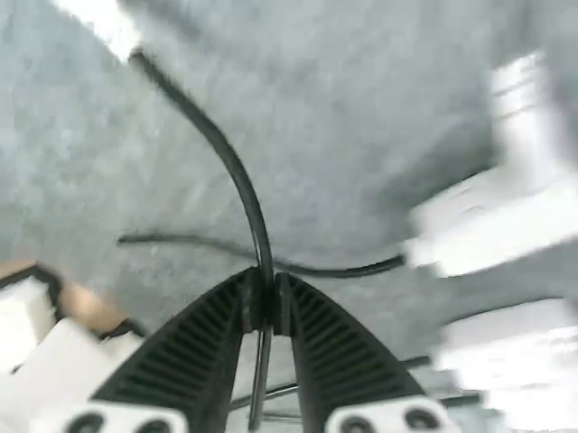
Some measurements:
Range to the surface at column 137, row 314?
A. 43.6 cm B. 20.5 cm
B
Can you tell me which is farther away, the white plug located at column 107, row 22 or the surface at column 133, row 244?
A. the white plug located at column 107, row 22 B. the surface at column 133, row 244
B
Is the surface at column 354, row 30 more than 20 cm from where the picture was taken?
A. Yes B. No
B
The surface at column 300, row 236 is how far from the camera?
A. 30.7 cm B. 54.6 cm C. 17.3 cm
C
